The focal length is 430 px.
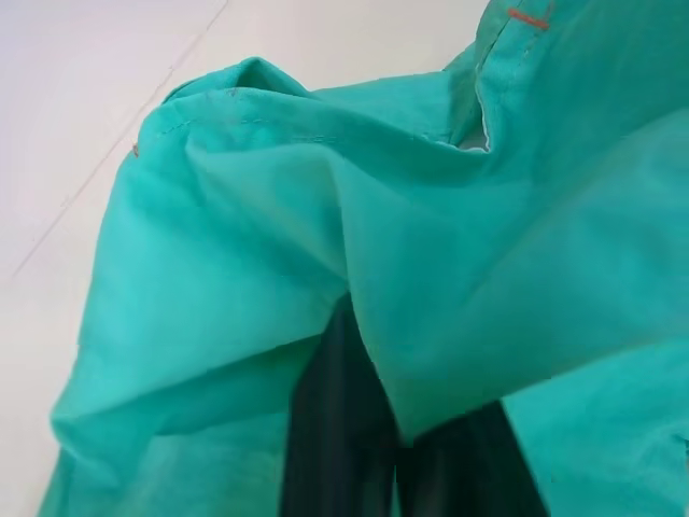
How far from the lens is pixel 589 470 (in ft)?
0.329

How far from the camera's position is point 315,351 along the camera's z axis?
6.5cm

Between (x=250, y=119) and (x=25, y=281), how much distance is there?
0.407 feet

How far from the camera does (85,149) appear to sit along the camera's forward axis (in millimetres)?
207

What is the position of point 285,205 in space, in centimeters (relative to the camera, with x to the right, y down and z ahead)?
(-1.3, -1.3, 9.5)

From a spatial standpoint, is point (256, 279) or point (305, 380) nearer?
point (305, 380)

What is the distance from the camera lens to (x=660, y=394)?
102 mm

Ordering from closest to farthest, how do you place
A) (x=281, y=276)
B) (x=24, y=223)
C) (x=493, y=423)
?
(x=493, y=423) → (x=281, y=276) → (x=24, y=223)

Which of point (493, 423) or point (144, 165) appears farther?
point (144, 165)

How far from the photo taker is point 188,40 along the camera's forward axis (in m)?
0.255

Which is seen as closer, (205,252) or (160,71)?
(205,252)

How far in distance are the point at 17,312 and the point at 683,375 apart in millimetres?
212

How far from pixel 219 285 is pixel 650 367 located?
0.350 ft

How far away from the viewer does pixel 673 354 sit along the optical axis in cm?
10.1

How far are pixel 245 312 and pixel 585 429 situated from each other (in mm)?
86

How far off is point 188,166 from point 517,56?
3.91 inches

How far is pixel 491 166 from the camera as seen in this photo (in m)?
0.117

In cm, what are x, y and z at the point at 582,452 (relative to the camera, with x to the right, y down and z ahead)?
(5.8, 4.6, 10.1)

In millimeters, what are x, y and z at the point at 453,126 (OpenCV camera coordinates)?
(36, -43, 136)

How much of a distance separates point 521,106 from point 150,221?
0.354ft

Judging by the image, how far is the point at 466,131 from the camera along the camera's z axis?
5.21 inches

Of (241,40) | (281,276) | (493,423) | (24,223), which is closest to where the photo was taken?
(493,423)

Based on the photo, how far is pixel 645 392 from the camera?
0.102m
